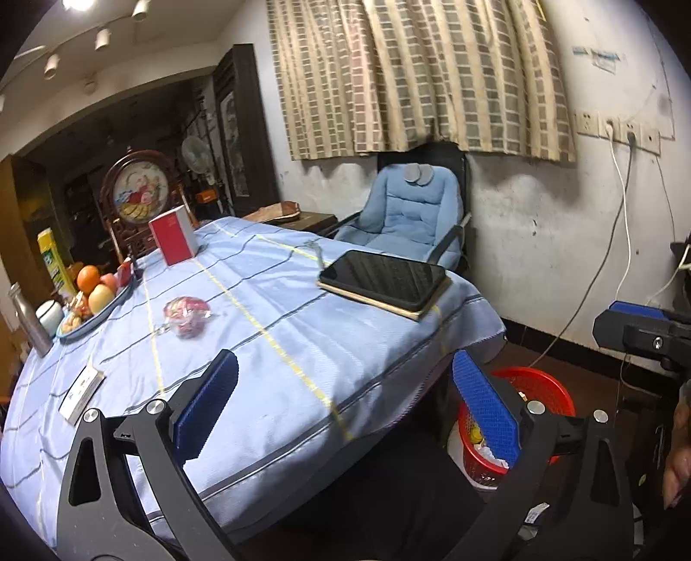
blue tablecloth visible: YES
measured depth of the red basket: 34.9 cm
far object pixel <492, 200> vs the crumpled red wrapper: pixel <492, 200>
